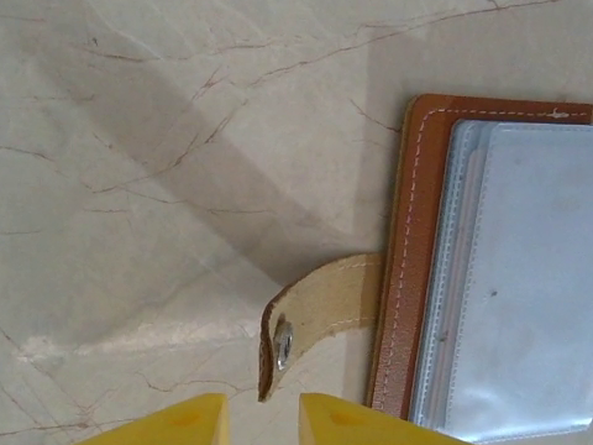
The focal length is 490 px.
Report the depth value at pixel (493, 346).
It's about 5.6 in away.
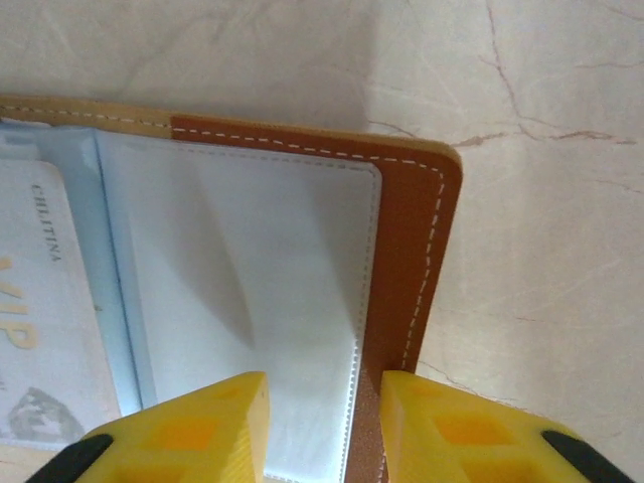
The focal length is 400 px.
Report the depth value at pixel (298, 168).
It's about 3.1 in away.
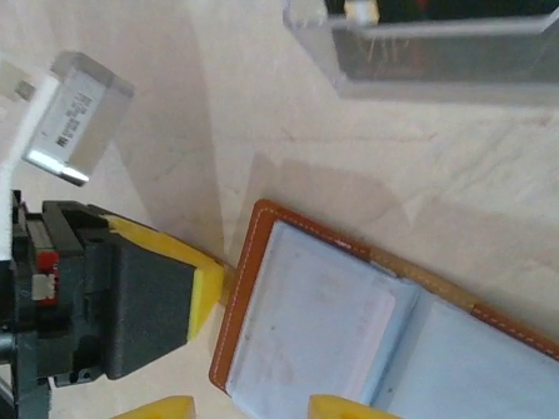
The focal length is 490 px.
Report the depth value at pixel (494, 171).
It's about 6.9 in away.
